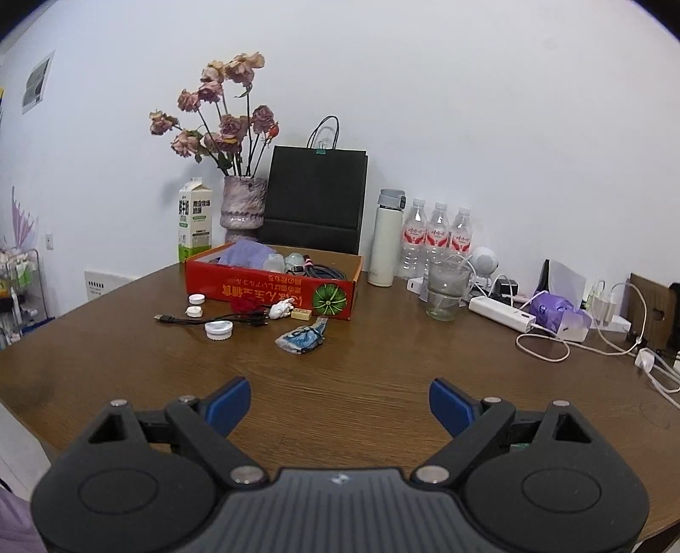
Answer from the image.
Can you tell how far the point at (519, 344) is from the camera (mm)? 515 mm
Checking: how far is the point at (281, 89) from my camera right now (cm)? 76.2 cm
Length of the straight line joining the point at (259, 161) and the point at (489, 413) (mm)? 927 mm
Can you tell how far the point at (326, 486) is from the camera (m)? 0.052 m
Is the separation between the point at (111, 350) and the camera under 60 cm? yes
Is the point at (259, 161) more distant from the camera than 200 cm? no
